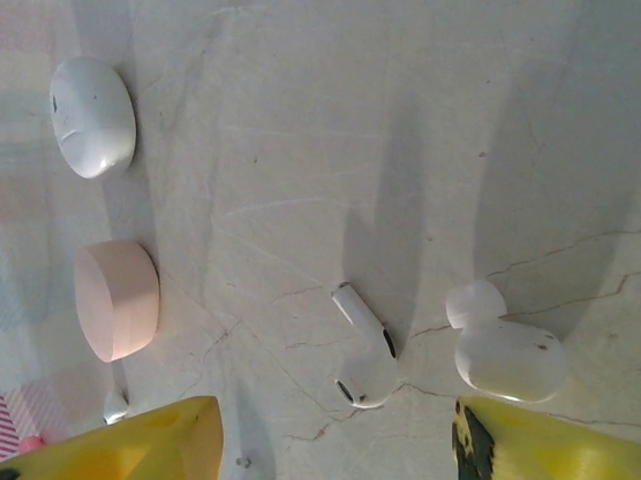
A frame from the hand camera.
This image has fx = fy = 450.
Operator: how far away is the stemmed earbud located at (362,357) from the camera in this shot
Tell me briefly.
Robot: Roughly 11.9cm.
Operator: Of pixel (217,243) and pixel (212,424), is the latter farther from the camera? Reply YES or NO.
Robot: NO
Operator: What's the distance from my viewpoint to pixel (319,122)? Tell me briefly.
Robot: About 12.1cm from the camera.
